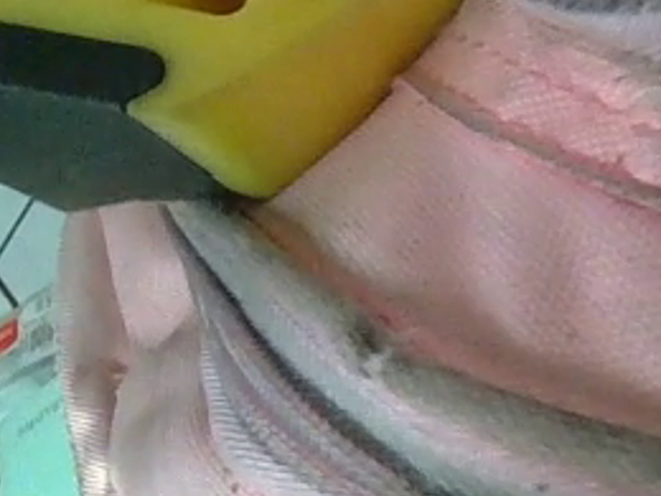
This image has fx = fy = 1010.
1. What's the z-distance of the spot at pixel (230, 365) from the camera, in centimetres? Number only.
10
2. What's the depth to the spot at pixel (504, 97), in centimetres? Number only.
10
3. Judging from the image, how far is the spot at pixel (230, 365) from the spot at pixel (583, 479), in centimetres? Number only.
4
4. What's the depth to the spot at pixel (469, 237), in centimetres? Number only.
9
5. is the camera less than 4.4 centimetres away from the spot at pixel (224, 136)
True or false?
false
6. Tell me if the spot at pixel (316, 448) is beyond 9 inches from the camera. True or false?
false
